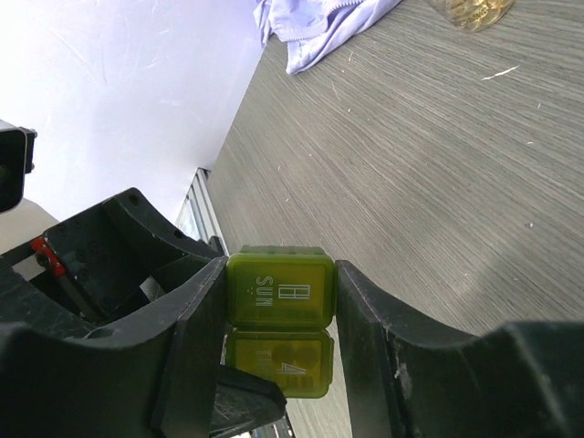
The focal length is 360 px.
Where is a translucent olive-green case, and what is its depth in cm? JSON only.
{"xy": [280, 286], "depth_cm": 13.0}
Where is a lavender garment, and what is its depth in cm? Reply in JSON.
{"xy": [315, 26], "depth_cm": 45.3}
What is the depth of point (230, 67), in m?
0.664
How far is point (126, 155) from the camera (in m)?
0.699
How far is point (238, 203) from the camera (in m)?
0.585
